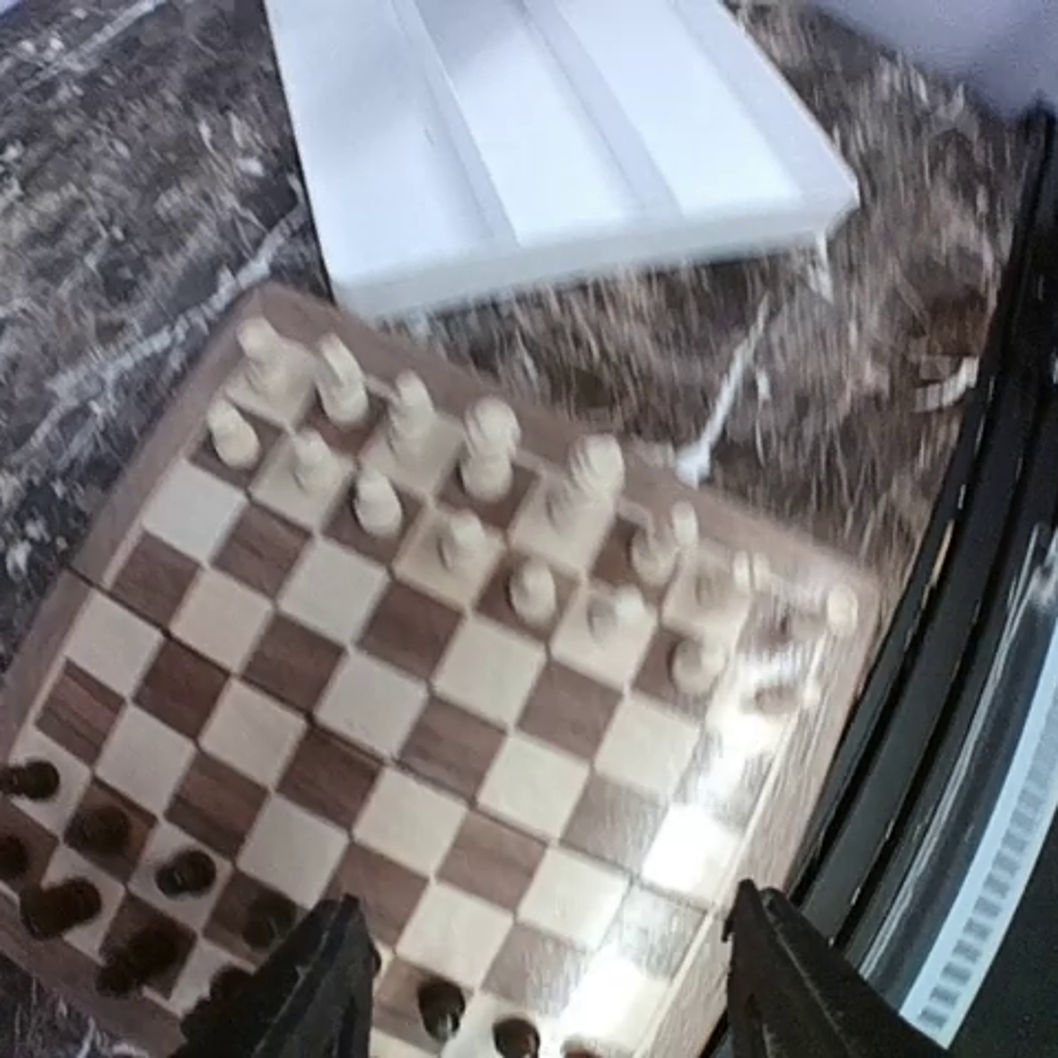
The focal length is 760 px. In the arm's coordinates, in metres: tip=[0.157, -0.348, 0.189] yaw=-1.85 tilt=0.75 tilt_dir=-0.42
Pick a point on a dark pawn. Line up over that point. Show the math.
Dark pawn: pixel (54, 909)
Spot straight below the gripper: (485, 839)
Gap right in the image: about -0.141 m
Gap up in the image: about -0.031 m
Image right, in the arm's axes = (cos(yaw), sin(yaw)) = (cos(-1.85), sin(-1.85)) = (-0.276, -0.961)
Image up, in the arm's axes = (-sin(yaw), cos(yaw)) = (0.961, -0.276)
Move = gap right * image right + gap up * image up = -0.141 * (-0.276, -0.961) + (-0.031) * (0.961, -0.276) = (0.009, 0.144) m
Target = tip + move = (0.157, -0.348) + (0.009, 0.144) = (0.166, -0.204) m
Length of the move = sqrt(0.009^2 + 0.144^2) = 0.144 m
Lined up to begin with (within 0.02 m)? 0.144 >= 0.02, so no
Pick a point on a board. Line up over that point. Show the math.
Board: pixel (322, 710)
Spot straight below the gripper: (485, 839)
Gap right in the image: about -0.055 m
Gap up in the image: about 0.043 m
Image right, in the arm's axes = (cos(yaw), sin(yaw)) = (cos(-1.85), sin(-1.85)) = (-0.276, -0.961)
Image up, in the arm's axes = (-sin(yaw), cos(yaw)) = (0.961, -0.276)
Move = gap right * image right + gap up * image up = -0.055 * (-0.276, -0.961) + 0.043 * (0.961, -0.276) = (0.057, 0.041) m
Target = tip + move = (0.157, -0.348) + (0.057, 0.041) = (0.214, -0.307) m
Length of the move = sqrt(0.057^2 + 0.041^2) = 0.070 m
Lined up to begin with (within 0.02 m)? 0.070 >= 0.02, so no
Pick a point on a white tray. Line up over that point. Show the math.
White tray: pixel (494, 148)
Spot straight below the gripper: (485, 839)
Gap right in the image: about 0.002 m
Gap up in the image: about 0.321 m
Image right, in the arm's axes = (cos(yaw), sin(yaw)) = (cos(-1.85), sin(-1.85)) = (-0.276, -0.961)
Image up, in the arm's axes = (-sin(yaw), cos(yaw)) = (0.961, -0.276)
Move = gap right * image right + gap up * image up = 0.002 * (-0.276, -0.961) + 0.321 * (0.961, -0.276) = (0.308, -0.091) m
Target = tip + move = (0.157, -0.348) + (0.308, -0.091) = (0.465, -0.439) m
Length of the move = sqrt(0.308^2 + (-0.091)^2) = 0.321 m
Lined up to begin with (within 0.02 m)? 0.321 >= 0.02, so no
